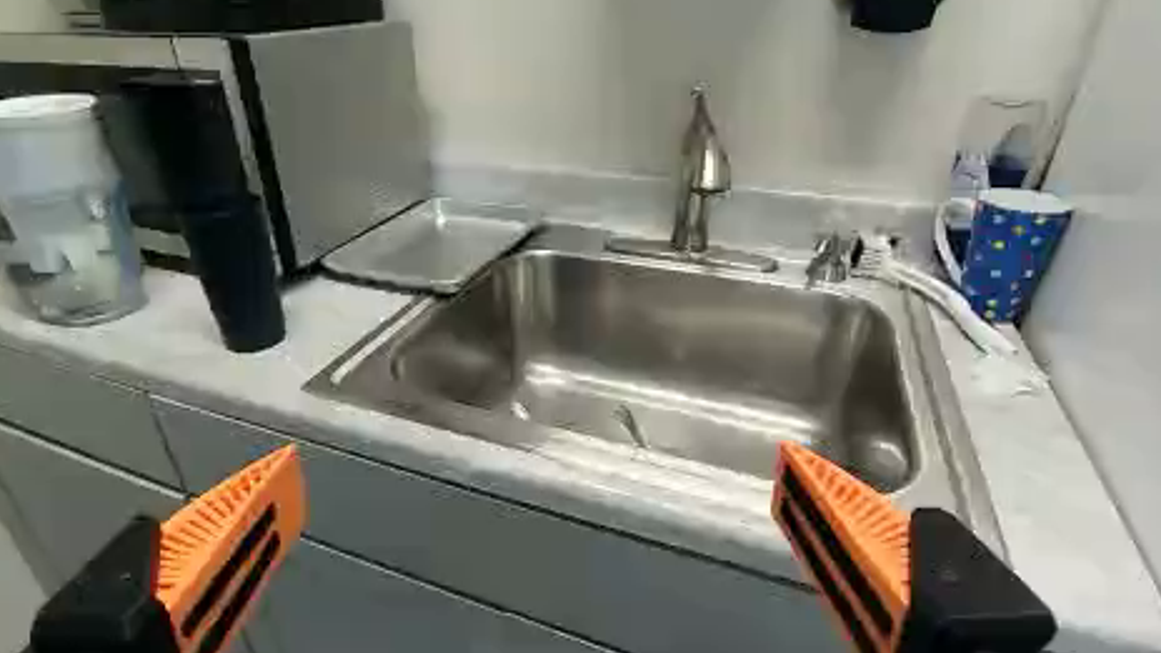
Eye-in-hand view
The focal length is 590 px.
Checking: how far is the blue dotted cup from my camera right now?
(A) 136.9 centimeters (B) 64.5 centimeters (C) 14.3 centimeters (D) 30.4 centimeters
B
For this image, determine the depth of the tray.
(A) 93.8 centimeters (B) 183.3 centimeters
A
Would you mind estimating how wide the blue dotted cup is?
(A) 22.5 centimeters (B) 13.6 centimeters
B
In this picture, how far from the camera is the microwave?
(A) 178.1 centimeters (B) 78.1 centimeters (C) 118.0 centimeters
B
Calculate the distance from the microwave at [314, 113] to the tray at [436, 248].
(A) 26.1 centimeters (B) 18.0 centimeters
A
